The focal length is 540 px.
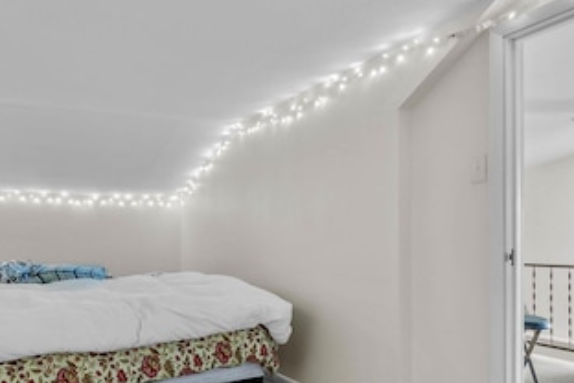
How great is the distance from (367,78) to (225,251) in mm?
2067

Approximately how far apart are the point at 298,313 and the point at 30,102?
2.18 m

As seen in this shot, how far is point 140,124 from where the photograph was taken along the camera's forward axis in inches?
158

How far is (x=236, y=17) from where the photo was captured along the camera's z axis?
2.40m

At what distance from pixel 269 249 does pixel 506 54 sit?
78.9 inches

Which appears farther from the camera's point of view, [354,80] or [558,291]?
[558,291]

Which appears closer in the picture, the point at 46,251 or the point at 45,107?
the point at 45,107

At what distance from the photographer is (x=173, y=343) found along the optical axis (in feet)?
9.04

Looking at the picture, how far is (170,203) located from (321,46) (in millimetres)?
3270

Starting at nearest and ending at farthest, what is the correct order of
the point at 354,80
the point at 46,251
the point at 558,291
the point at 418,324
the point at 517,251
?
the point at 517,251, the point at 418,324, the point at 354,80, the point at 46,251, the point at 558,291

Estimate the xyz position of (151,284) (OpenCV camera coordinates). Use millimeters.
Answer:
(-894, 615, 3395)

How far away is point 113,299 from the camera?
2.78m

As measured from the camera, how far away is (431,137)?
8.68ft

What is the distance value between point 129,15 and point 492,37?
1473 millimetres

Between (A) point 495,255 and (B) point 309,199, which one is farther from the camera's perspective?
(B) point 309,199

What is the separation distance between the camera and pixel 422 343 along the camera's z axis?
2.59 metres

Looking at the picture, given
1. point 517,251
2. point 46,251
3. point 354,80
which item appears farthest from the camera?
point 46,251

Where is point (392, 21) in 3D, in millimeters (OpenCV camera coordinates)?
(439, -712, 2509)

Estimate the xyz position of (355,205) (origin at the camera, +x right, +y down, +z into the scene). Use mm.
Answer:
(360, 91, 2979)

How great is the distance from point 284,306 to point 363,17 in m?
1.59

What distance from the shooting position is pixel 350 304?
2976 mm

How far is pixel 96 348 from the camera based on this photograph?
247cm

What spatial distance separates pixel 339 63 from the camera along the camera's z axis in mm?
2990
